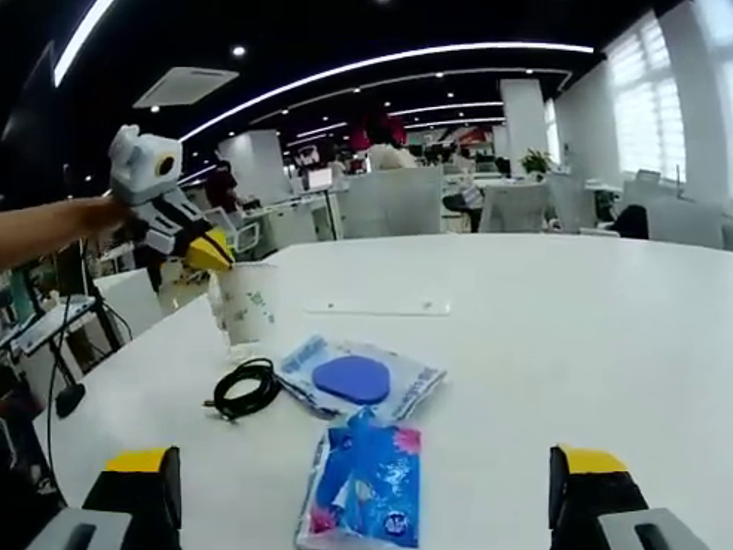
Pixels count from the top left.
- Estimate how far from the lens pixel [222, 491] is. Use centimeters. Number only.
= 24.4
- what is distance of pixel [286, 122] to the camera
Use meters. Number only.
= 5.611
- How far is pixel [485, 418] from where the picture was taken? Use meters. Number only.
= 0.302
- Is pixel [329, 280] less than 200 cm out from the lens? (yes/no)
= yes
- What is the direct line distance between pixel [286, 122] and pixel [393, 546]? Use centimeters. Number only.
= 655.9
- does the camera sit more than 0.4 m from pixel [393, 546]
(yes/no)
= no
